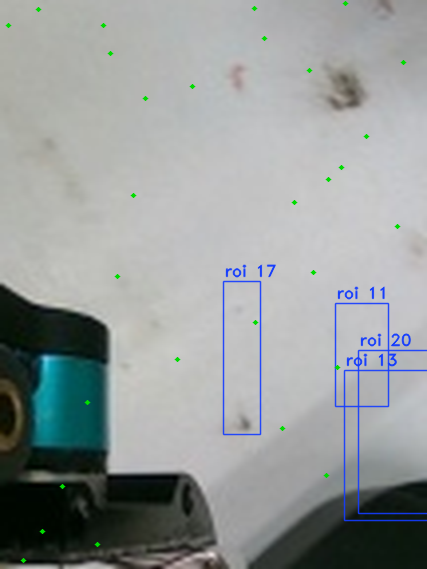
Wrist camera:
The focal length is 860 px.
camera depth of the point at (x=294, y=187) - 36.5 centimetres.
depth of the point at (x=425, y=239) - 40.0 centimetres.
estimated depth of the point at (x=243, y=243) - 34.3 centimetres.
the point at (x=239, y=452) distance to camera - 31.5 centimetres.
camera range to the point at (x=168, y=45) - 35.0 centimetres.
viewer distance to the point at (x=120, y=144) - 32.6 centimetres.
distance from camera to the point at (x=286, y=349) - 34.0 centimetres.
